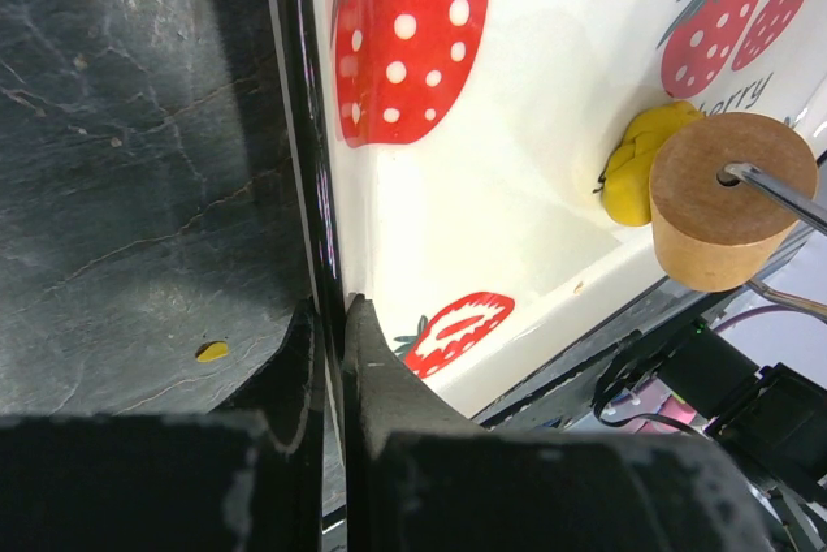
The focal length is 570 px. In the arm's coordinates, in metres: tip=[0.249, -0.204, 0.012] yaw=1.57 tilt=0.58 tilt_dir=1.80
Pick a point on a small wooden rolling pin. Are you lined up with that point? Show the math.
Small wooden rolling pin: at (723, 225)
Spot straight below the gripper: (323, 294)
Offset right in the picture ≈ 0.107 m
Offset up in the picture ≈ 0.009 m
Picture right, in the arm's axes = (cos(yaw), sin(yaw)) = (cos(1.57), sin(1.57)) = (0.001, 1.000)
Picture up, in the arm's axes = (-sin(yaw), cos(yaw)) = (-1.000, 0.001)
Move = offset right × picture right + offset up × picture up = 0.107 × (0.001, 1.000) + 0.009 × (-1.000, 0.001) = (-0.009, 0.107) m
Target = tip + move = (0.249, -0.204) + (-0.009, 0.107) = (0.240, -0.097) m
Length of the move = √((-0.009)² + 0.107²) = 0.107 m
Lined up (within 0.02 m)? 0.107 ≥ 0.02, so no
